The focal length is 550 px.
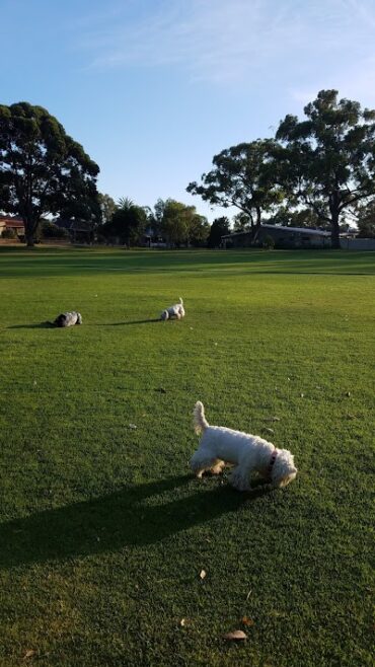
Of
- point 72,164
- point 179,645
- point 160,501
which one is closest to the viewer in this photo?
point 179,645

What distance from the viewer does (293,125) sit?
224 ft

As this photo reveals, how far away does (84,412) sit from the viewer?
5.69 m

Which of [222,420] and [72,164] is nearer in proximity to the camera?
[222,420]

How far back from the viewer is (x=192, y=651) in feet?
8.52

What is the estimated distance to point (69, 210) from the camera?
2640 inches

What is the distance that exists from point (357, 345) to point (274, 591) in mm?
6558

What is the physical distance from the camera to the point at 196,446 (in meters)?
4.79

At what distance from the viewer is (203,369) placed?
7410 millimetres

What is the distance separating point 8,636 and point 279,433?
9.77 ft

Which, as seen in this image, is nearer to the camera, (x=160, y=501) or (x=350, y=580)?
(x=350, y=580)

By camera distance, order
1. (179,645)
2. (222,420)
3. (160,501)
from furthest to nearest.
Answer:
(222,420) > (160,501) > (179,645)

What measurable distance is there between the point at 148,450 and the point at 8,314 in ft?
28.9

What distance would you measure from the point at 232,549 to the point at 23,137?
66998mm

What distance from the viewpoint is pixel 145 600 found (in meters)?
2.92

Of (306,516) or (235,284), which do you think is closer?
(306,516)

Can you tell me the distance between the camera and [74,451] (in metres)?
4.72

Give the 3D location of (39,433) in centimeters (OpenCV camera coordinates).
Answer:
(-139, 94, 512)

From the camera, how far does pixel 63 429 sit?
5.23 meters

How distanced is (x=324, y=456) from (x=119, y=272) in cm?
2441

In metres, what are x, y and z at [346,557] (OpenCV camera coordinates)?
(0.96, 1.35, 3.29)

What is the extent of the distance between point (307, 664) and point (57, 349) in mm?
6891

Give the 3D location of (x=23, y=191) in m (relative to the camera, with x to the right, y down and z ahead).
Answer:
(-19.59, -17.04, 65.38)
